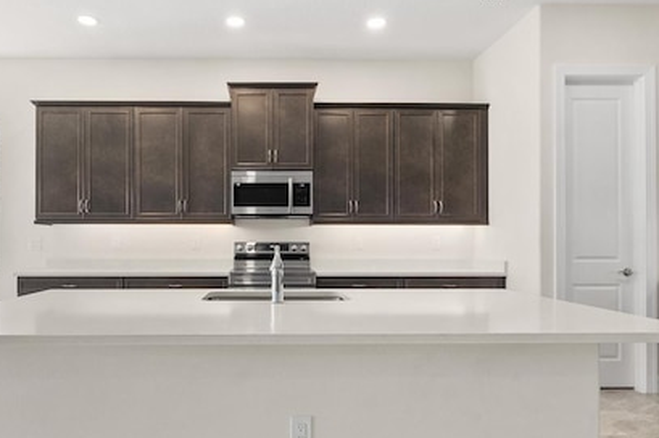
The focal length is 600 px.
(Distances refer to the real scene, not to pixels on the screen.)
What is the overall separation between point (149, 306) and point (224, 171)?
296 centimetres

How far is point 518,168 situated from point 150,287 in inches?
122

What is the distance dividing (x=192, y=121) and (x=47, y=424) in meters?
3.60

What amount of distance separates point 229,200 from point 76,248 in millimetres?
1558

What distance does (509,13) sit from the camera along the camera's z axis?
4.65 meters

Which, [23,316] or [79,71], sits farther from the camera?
[79,71]

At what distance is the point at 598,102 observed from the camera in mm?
4642

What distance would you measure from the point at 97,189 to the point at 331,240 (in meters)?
2.17

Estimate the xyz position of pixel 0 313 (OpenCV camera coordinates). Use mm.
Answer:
(-1249, 357, 2160)

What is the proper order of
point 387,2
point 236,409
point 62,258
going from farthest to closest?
point 62,258
point 387,2
point 236,409

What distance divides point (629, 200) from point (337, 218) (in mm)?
2272

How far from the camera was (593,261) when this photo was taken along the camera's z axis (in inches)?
180

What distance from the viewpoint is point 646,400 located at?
434 centimetres

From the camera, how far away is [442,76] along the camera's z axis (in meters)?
5.83

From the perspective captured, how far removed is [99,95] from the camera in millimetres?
5513

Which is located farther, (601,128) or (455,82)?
(455,82)

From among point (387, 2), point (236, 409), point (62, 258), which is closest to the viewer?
point (236, 409)

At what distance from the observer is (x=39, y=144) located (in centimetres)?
507

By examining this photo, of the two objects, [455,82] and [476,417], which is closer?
[476,417]

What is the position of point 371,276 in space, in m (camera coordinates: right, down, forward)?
(0.34, 0.48, 4.92)

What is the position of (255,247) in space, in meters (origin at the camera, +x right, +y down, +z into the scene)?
(-0.69, 0.26, 5.46)

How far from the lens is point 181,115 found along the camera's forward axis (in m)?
5.21

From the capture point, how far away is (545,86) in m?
4.50
